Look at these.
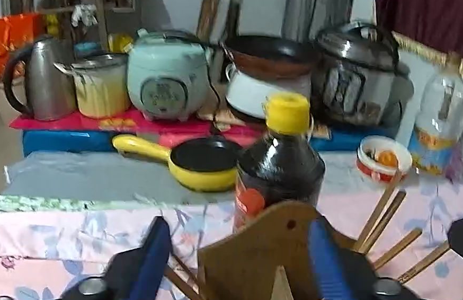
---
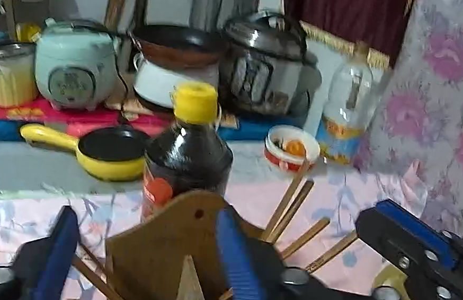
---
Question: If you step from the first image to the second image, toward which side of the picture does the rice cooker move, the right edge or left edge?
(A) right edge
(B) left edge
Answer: (B)

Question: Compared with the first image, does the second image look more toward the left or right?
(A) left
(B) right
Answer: (B)

